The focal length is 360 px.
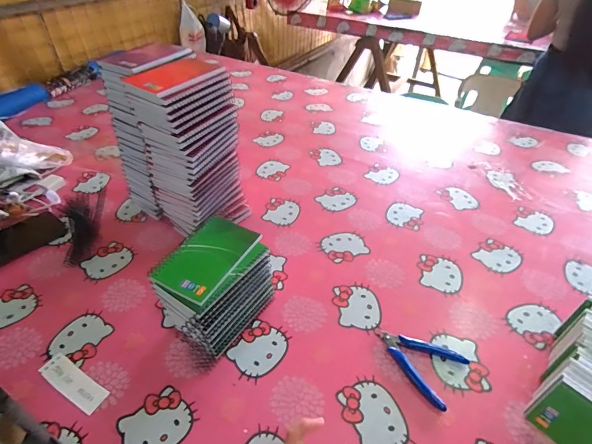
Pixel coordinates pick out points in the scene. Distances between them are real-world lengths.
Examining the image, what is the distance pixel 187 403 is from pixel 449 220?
0.577m

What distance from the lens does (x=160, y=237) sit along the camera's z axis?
2.171 ft

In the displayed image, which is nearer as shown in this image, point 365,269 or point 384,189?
point 365,269

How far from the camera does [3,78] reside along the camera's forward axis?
1.168 m

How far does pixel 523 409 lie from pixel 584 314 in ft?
0.484

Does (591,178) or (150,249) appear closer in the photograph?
(150,249)

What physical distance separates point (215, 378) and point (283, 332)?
11.3 centimetres

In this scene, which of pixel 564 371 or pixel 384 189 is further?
pixel 384 189

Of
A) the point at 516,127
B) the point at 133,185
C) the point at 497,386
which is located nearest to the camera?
the point at 497,386

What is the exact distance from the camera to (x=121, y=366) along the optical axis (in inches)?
18.97

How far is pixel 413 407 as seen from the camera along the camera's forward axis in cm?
45.1

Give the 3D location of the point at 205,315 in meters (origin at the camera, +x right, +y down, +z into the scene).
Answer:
(-0.110, 0.113, 0.428)

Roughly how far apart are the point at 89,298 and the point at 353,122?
0.818m

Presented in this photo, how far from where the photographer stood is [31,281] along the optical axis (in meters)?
0.571

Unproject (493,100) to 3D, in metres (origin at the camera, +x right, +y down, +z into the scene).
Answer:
(1.279, -0.787, 2.327)

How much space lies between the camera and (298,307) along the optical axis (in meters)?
0.560

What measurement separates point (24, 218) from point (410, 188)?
0.796 meters

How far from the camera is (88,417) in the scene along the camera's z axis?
43.0 cm

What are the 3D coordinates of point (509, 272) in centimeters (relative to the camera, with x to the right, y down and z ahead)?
(37.0, 8.8, 62.4)

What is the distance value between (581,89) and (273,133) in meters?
1.372

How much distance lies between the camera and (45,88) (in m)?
1.112

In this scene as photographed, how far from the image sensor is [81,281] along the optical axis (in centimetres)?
58.2

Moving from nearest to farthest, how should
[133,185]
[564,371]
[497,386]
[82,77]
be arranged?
1. [564,371]
2. [497,386]
3. [133,185]
4. [82,77]
